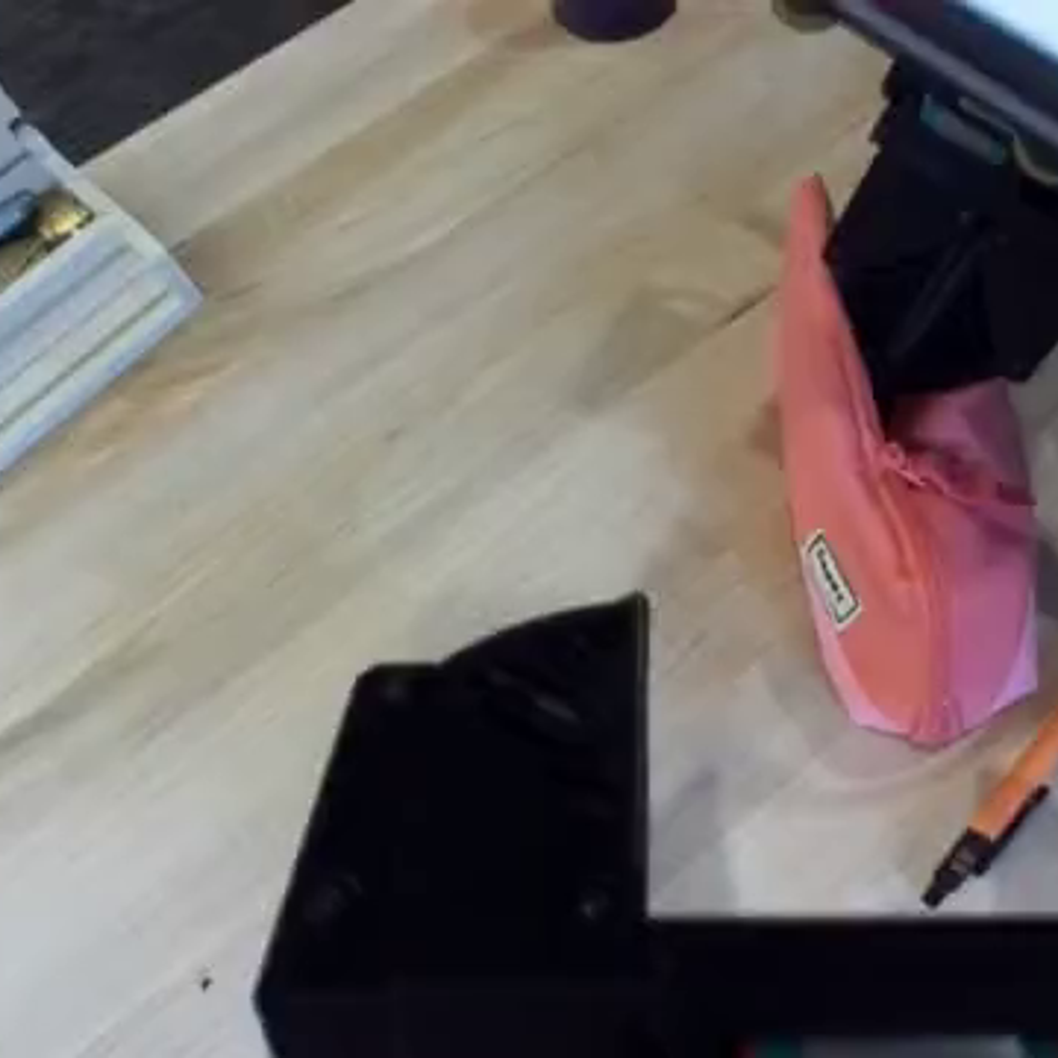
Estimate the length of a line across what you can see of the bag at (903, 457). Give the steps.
True size ≈ 9.2 cm
Endpoints: (788, 475), (1018, 441)
Size in the image = sqrt((1018 - 788)^2 + (475 - 441)^2) = 232 px
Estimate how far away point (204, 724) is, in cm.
45.2
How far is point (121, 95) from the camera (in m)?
1.780
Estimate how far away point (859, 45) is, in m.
0.571
